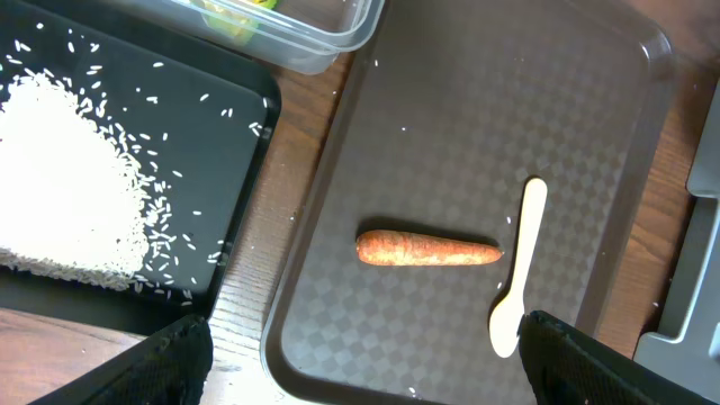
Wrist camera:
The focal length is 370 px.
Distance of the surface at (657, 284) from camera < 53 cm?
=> yes
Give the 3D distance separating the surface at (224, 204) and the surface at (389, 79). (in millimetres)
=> 163 mm
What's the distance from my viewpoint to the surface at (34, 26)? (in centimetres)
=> 23.6 cm
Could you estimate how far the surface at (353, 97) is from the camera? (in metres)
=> 0.290 m
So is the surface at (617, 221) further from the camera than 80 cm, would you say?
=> no
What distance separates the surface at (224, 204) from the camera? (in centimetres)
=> 27.1 cm
